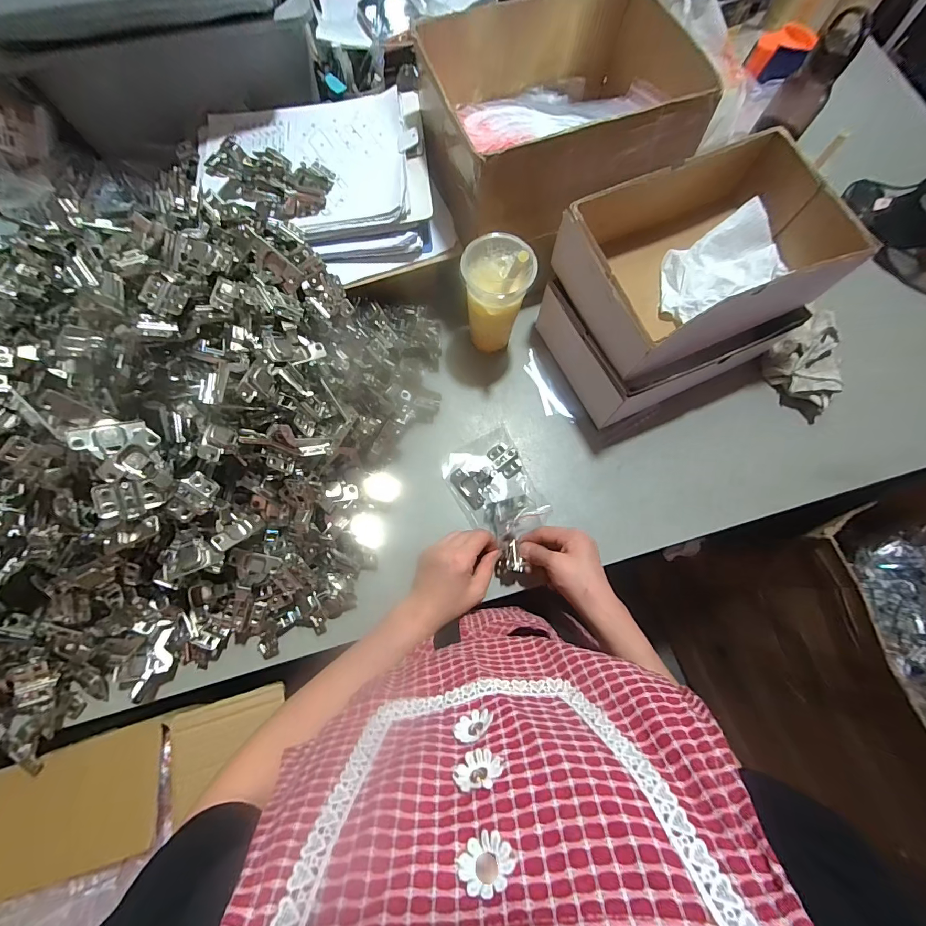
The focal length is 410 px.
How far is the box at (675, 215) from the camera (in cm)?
52.2
